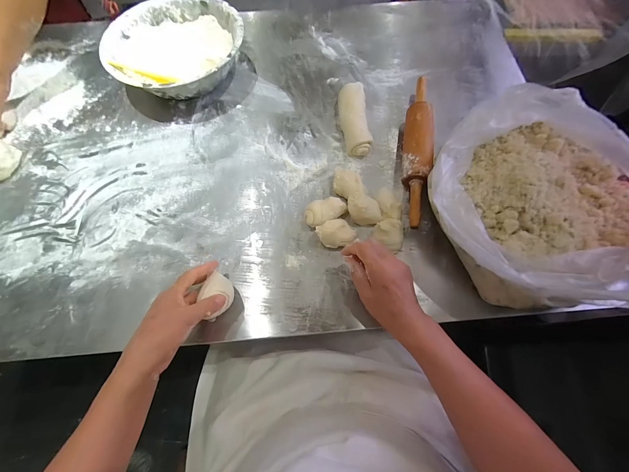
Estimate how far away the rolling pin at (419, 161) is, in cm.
52.9
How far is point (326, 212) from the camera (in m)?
0.474
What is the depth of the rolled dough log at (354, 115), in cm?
56.4
